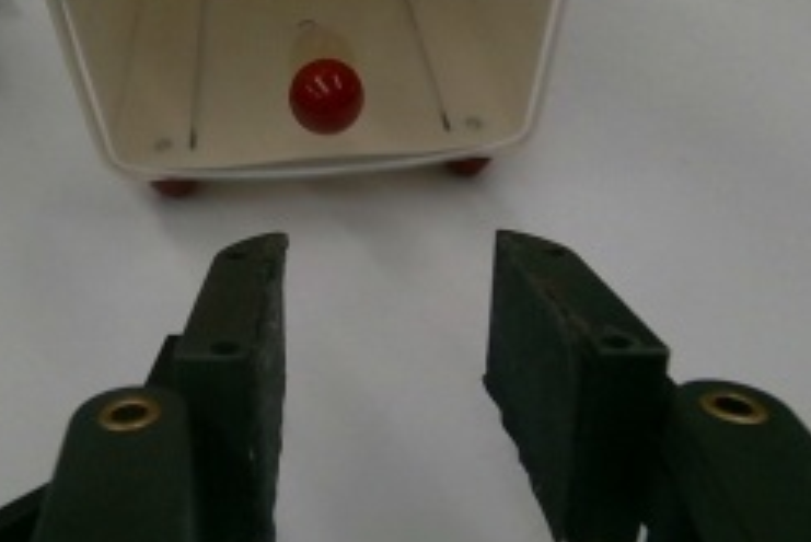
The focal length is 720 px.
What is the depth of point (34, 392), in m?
0.176
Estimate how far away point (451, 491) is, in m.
0.157
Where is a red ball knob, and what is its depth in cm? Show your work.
Pixel: (323, 93)
Opposite edges: (326, 60), (326, 133)
Apparent size = 133 - 60 = 73 px
True size ≈ 1.7 cm
Distance from the camera = focal length × true size / apparent size = 720 × 1.7 / 73 = 16.8 cm
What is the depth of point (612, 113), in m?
0.247
